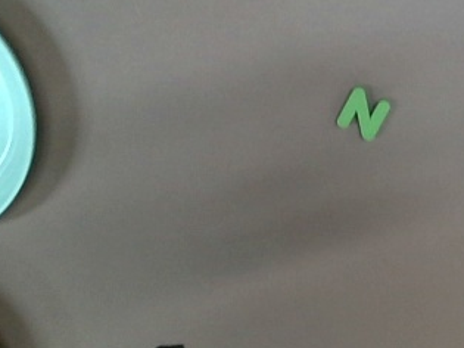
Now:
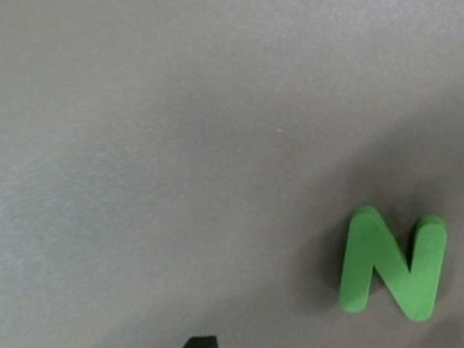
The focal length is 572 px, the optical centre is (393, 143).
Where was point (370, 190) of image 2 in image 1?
[365, 80]
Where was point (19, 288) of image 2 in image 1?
[202, 71]
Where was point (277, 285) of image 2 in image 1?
[313, 106]
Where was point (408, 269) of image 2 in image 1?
[370, 117]
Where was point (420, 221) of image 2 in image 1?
[381, 99]
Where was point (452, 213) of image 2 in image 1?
[395, 100]
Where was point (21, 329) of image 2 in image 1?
[195, 89]
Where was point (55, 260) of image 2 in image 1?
[222, 64]
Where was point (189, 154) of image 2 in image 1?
[297, 39]
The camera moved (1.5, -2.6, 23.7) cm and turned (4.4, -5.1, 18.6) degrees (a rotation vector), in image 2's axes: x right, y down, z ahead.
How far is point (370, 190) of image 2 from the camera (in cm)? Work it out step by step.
Same point in image 1: (365, 80)
Lens distortion: small
With the camera's turn undone = (365, 80) rotated by (-4.4, 5.1, -18.6) degrees = (404, 127)
Shift in y = 127 - 190 = -63 px
Pixels from centre = 127 - 143 = -16 px
Depth = (focal length * move down - pixels from centre * move ahead) / shift = (572 * (-2.6) - (-16) * 23.7) / (-63) = (-1487.2 - (-379.2)) / (-63) = -1108 / (-63) = 17.6 cm
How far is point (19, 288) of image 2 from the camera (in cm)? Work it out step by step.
Same point in image 1: (202, 71)
Lens distortion: small
With the camera's turn undone = (202, 71) rotated by (-4.4, 5.1, -18.6) degrees = (251, 170)
Shift in x = 251 - 19 = 232 px
Pixels from centre = 251 - 393 = -142 px
Depth = (focal length * move right - pixels from centre * move ahead) / shift = (572 * 1.5 - (-142) * 23.7) / 232 = (858 - (-3365.4)) / 232 = 4223.4 / 232 = 18.2 cm
